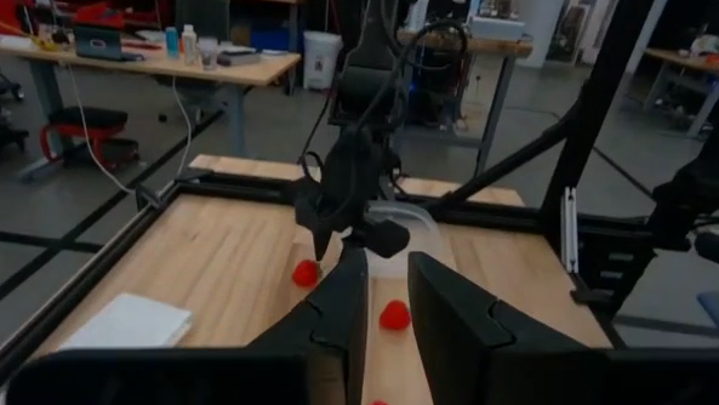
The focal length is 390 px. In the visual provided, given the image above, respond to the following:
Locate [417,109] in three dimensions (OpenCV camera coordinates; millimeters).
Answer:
(458, -732, 3112)

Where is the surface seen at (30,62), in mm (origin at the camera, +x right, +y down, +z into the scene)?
(-1898, -808, 2208)

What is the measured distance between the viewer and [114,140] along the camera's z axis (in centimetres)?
260.5

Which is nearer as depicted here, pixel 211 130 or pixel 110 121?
pixel 110 121

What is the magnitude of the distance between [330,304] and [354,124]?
1.238ft

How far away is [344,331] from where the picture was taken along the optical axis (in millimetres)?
63

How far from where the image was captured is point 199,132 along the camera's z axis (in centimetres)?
318.3

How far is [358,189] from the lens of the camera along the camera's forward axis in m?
0.445

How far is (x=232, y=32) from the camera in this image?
3586 mm

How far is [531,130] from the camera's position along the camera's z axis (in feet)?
12.480

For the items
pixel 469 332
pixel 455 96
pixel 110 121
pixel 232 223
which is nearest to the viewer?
pixel 469 332

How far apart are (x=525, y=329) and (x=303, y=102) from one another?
4.259 meters

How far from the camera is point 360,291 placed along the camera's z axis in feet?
0.260

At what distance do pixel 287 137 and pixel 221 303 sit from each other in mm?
2883

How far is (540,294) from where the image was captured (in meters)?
0.617

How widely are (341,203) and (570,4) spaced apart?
6.080m

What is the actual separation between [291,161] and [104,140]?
123.7cm

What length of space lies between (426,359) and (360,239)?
0.416 metres

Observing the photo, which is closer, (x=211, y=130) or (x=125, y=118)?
(x=125, y=118)

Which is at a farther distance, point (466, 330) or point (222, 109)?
point (222, 109)

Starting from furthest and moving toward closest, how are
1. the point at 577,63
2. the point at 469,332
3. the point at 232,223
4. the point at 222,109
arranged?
the point at 577,63 > the point at 222,109 > the point at 232,223 > the point at 469,332

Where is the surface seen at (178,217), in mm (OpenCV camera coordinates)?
(-325, 27, 697)

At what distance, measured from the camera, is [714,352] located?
35 millimetres
